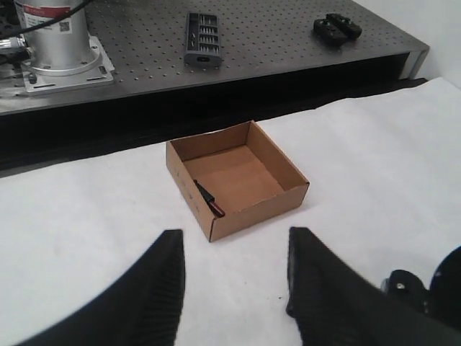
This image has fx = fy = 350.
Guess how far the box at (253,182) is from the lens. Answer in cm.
52.9
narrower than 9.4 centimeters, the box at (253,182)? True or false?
false
